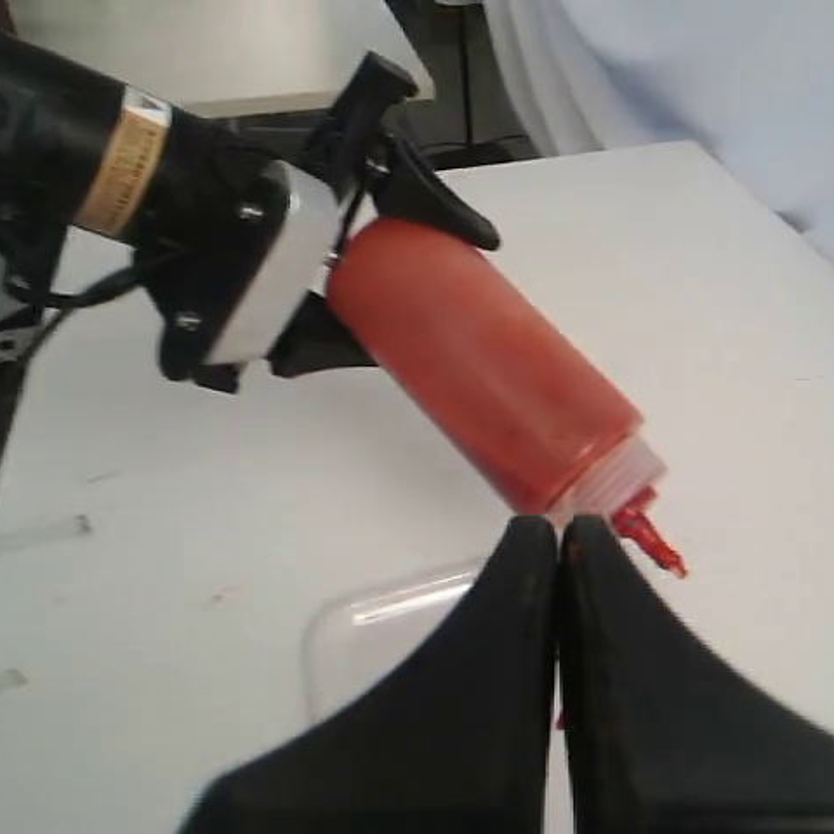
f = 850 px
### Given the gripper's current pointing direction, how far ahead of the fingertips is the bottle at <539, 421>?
18.0 cm

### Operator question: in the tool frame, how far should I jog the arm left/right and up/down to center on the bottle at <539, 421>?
left 0.1 cm, down 4.6 cm

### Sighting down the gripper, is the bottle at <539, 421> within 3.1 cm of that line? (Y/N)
N

